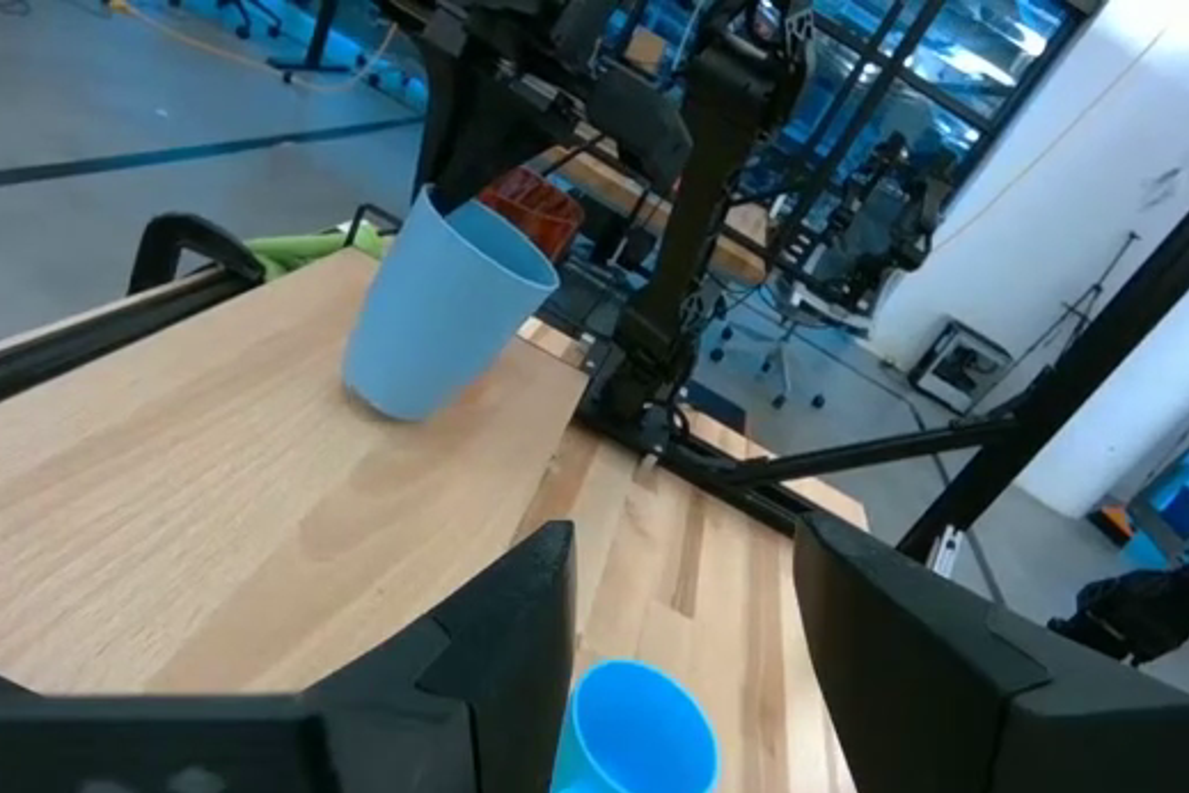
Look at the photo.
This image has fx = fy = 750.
For my lab report, what is the width of the blue cup at pixel 466,278? Roughly is fine. Answer in a sentence.
Answer:
The estimated width of the blue cup at pixel 466,278 is 69 millimetres.
What's the biggest dimension of the blue cup at pixel 466,278? Roughly is fine. Answer in a sentence.
Answer:
The length of the blue cup at pixel 466,278 is about 117 millimetres.
Find the depth of the blue cup at pixel 466,278. Roughly is fine. Answer in a sentence.
Answer:
Relative to the camera, the blue cup at pixel 466,278 sits at a depth of 340 millimetres.
